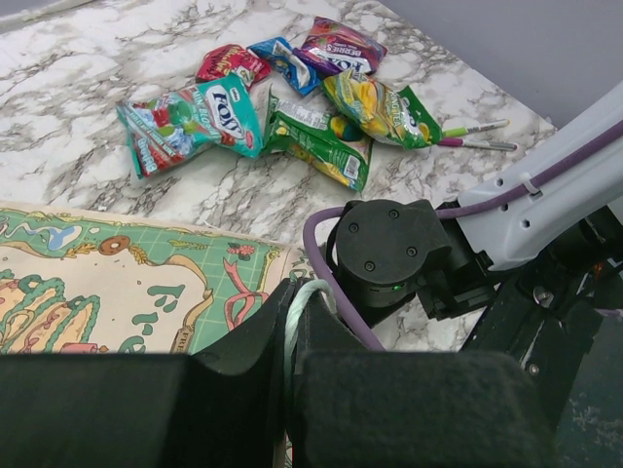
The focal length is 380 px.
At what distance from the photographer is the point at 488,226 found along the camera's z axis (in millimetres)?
259

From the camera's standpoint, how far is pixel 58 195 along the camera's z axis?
16.22 inches

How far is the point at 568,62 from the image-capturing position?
632 mm

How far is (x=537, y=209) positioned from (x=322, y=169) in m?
0.28

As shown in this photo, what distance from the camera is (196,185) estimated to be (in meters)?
0.46

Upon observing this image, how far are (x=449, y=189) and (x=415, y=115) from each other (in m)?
0.12

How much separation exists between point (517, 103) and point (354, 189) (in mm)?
394

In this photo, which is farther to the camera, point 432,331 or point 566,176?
point 432,331

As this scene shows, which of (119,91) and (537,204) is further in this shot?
(119,91)

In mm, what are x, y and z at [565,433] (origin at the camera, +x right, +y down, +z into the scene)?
(269, 208, 406)

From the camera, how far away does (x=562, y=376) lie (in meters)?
0.44

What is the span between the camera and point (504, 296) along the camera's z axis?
47.2 centimetres

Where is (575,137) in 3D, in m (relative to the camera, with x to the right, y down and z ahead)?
(0.149, -0.058, 0.215)

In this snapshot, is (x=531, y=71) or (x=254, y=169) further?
(x=531, y=71)

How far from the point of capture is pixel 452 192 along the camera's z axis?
0.54 meters

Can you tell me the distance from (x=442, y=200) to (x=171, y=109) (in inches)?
14.49

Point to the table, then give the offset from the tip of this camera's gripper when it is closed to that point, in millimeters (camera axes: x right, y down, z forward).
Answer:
(292, 98), offset (-26, -223, 408)

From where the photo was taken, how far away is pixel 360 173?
0.49 meters
